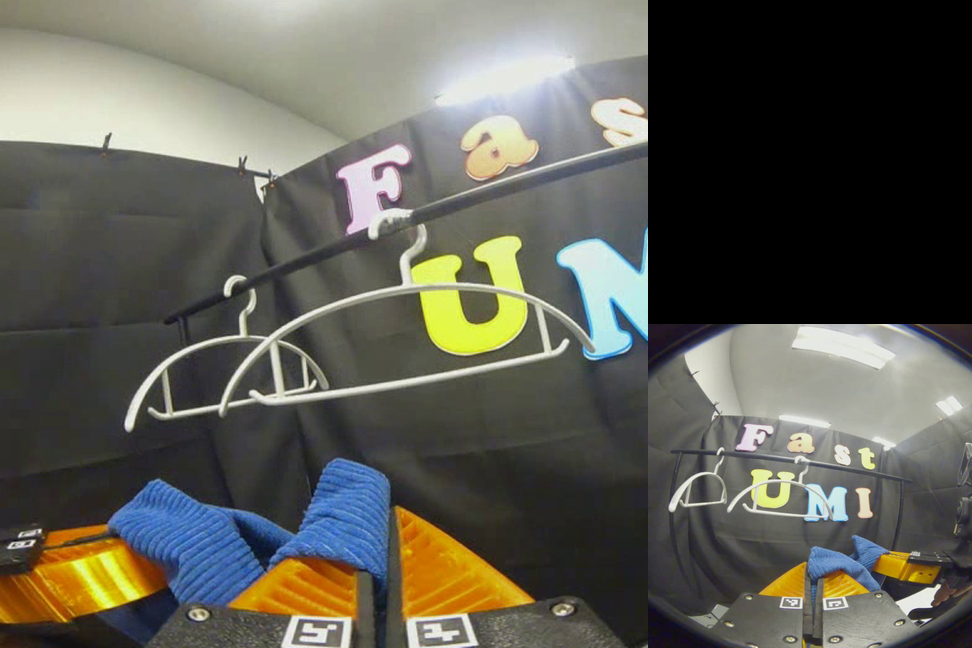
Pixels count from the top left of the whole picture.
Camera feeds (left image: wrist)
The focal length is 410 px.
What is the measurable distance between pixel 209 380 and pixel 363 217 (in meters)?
0.695

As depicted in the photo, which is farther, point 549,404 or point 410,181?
point 410,181

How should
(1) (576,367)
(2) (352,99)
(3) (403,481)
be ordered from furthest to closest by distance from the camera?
1. (2) (352,99)
2. (3) (403,481)
3. (1) (576,367)

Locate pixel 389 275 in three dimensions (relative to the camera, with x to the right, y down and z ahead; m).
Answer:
(0.180, -0.152, 1.080)

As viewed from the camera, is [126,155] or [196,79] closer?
[126,155]

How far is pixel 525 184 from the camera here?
30.0 centimetres

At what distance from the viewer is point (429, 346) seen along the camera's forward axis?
0.976 meters

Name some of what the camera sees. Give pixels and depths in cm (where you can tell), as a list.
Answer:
- rail (501, 190): 31.3 cm
- garment (278, 537)

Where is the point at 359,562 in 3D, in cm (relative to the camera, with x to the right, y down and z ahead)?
(0.8, 7.7, 9.4)

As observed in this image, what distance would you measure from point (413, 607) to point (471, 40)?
2640 mm

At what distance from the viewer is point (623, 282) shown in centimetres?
68.3

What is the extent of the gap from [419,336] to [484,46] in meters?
2.161

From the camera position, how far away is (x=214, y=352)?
111.5 cm

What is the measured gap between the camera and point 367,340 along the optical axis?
3.584ft

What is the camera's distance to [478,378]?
2.868 ft

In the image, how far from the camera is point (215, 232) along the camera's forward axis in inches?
48.53

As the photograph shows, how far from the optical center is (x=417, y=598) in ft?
0.246

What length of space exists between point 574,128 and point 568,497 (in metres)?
1.077
